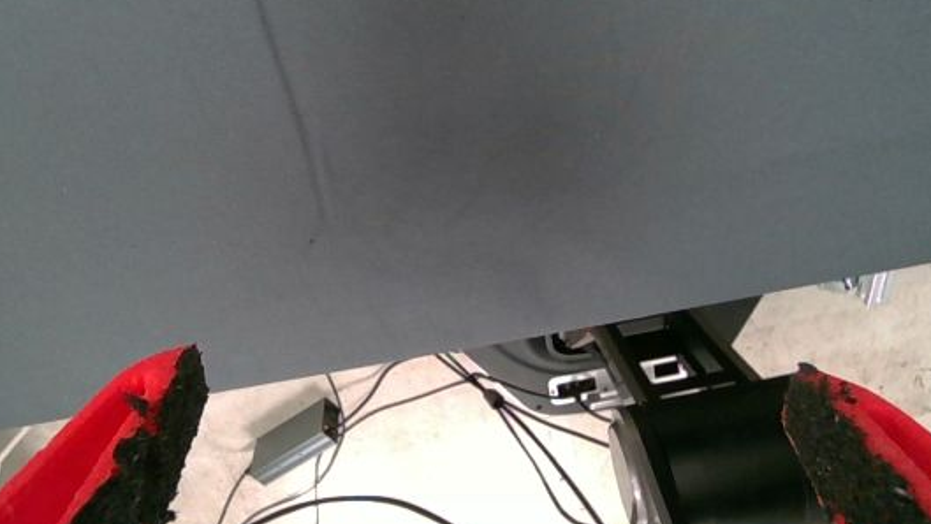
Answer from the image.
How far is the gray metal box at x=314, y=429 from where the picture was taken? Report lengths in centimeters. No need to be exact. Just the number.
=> 155
